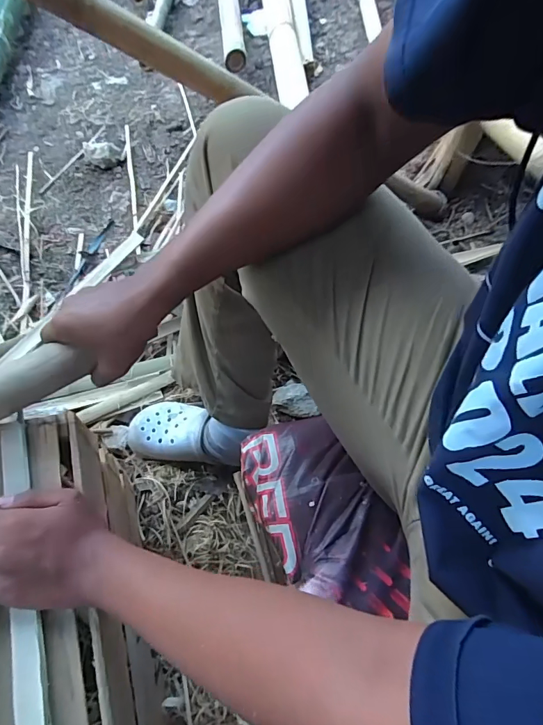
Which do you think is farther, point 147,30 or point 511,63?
point 147,30

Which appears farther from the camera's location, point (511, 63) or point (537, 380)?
point (511, 63)

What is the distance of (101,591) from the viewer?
310mm

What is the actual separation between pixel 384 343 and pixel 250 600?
0.272 meters

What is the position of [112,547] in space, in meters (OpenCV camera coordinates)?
(-0.140, 0.163, 0.335)

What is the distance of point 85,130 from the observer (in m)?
1.145

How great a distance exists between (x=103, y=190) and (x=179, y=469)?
29.26 inches

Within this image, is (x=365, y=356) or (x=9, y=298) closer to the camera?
(x=365, y=356)

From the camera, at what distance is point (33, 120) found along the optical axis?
3.805 ft

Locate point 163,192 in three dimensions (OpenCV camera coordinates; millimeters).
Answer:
(-271, -399, 1053)

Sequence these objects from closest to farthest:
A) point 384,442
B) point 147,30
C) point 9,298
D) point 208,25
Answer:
point 384,442 → point 147,30 → point 9,298 → point 208,25

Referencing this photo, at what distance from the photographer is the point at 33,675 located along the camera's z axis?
0.295 meters

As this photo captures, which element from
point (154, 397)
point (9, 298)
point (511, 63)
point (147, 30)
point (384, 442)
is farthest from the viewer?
point (9, 298)

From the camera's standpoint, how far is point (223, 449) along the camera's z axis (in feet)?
2.302

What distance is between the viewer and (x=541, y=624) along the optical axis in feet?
0.804

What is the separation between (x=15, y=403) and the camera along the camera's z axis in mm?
381

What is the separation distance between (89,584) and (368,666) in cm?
23.5

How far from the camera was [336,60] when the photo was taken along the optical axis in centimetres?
130.7

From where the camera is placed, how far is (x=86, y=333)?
15.38 inches

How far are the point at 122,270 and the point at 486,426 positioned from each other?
2.633 feet

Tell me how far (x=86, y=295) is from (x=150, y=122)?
37.86 inches

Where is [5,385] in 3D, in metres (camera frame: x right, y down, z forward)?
(-0.256, 0.024, 0.375)

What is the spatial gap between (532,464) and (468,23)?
24.2cm
